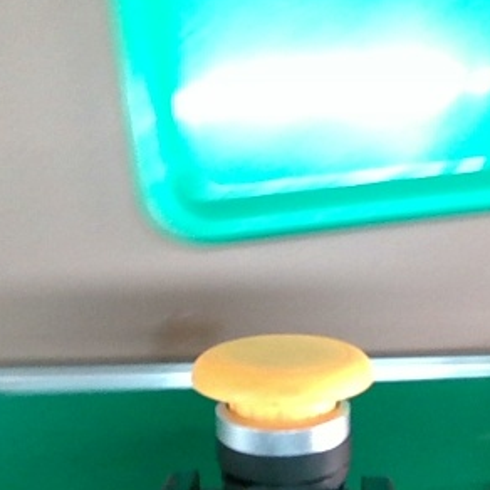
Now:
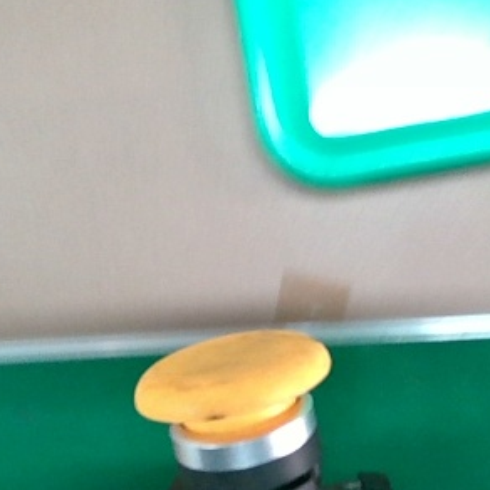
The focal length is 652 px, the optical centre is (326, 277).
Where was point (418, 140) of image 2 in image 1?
[282, 210]
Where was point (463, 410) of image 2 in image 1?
hidden
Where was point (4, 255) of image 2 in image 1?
out of view
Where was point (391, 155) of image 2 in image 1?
[258, 222]
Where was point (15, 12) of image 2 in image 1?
out of view
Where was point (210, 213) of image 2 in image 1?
[99, 261]
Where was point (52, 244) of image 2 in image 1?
out of view
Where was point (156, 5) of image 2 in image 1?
[54, 73]
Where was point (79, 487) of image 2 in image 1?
out of view
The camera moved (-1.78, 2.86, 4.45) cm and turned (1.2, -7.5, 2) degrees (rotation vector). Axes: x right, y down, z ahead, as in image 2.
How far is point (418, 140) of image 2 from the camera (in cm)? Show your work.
In image 1: (282, 210)
Lens distortion: small
Without the rotation = (282, 210) rotated by (-1.2, 7.5, -2) degrees = (365, 224)
Disparity in y = 224 - 140 = 84 px
Pixels from centre = 224 - 277 = -53 px
Depth = (focal length × move down - pixels from centre × move ahead) / disparity = (652 × 2.86 - (-53) × 4.45) / 84 = (1864.72 - (-235.85)) / 84 = 2100.57 / 84 = 25.0 cm
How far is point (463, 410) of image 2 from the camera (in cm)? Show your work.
In image 1: hidden, so can't triangulate
Depth by eye ≈ 20.4 cm
